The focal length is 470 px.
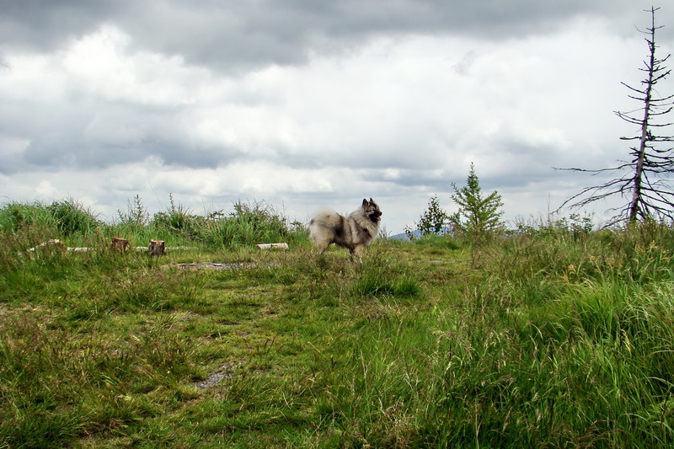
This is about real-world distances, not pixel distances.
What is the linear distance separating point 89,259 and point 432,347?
5.78 metres

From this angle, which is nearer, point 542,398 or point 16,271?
point 542,398

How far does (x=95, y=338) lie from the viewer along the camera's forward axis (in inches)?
178

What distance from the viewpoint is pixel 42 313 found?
203 inches

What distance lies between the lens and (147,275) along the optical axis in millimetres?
6363

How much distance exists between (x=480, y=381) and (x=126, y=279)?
4.83 meters

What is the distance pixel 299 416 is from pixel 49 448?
146cm

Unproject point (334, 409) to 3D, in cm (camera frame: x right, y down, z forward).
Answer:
(-1, 118, 302)

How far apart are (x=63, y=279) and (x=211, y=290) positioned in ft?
6.99

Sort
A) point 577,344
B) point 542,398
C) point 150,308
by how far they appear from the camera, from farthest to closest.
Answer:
point 150,308 → point 577,344 → point 542,398

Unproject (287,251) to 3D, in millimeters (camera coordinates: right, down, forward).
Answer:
(-916, 501, 8789)

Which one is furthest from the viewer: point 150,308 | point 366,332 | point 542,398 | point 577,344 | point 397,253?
point 397,253

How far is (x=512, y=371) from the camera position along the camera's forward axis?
2.81 m

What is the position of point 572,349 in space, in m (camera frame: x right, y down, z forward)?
(1.46, 0.78, 2.94)

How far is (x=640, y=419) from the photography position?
2619 millimetres

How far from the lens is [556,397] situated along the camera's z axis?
2580 millimetres

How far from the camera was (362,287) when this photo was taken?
5.91 meters

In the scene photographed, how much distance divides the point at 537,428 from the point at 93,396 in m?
2.80

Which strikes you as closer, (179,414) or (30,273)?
(179,414)

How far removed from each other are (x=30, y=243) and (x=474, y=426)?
7.29 meters

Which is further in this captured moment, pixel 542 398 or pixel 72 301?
pixel 72 301

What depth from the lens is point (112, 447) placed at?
2.77m

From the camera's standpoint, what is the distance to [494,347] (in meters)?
3.16
